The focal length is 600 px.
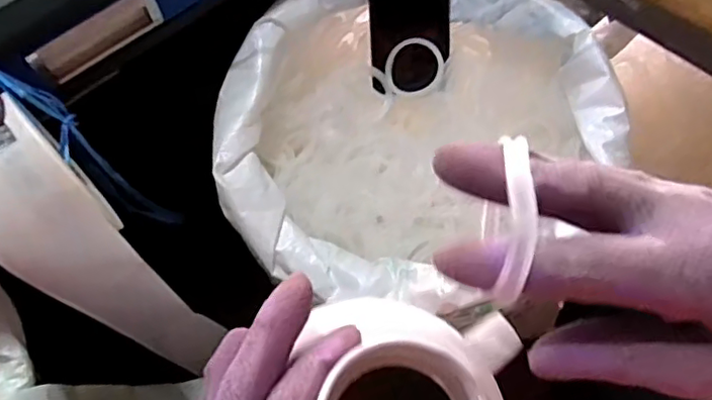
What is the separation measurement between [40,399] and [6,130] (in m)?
0.328

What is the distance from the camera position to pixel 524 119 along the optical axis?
0.590m

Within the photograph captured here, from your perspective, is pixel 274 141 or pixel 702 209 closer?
pixel 702 209

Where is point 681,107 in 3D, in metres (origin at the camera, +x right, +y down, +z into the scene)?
(0.445, -0.125, 0.811)

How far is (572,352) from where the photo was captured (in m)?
0.217

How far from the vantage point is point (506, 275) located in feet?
0.647

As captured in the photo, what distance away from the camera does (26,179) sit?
0.400m

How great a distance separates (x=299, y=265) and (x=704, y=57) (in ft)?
1.300

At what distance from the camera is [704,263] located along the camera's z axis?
0.631 ft

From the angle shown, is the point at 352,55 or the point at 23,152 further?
the point at 352,55

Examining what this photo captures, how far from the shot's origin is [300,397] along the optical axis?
0.758 feet

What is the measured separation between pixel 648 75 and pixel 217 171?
0.641m

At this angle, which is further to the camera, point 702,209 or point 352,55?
point 352,55

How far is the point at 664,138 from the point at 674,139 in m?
0.016

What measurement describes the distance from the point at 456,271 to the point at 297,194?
1.317 ft

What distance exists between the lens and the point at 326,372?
23.9cm

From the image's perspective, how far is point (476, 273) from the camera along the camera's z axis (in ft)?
0.659

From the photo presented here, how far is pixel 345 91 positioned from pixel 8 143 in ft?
1.100

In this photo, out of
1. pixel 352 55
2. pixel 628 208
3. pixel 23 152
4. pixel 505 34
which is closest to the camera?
pixel 628 208

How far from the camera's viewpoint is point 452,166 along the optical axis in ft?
0.715

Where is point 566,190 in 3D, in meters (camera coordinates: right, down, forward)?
(0.074, -0.003, 0.209)

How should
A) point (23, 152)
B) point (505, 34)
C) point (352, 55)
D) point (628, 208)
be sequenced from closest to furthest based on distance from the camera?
point (628, 208) < point (23, 152) < point (505, 34) < point (352, 55)

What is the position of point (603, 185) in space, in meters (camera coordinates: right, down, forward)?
(0.087, -0.005, 0.209)
